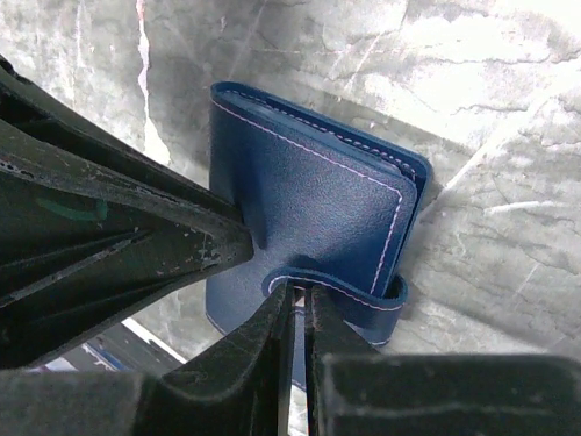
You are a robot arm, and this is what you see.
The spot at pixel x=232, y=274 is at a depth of 17.7 centimeters.
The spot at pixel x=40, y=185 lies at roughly 11.4 centimeters from the camera.
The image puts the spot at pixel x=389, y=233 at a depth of 12.5 centimeters.
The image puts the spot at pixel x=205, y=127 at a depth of 17.6 centimeters.
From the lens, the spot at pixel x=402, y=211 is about 12.0 centimeters away.
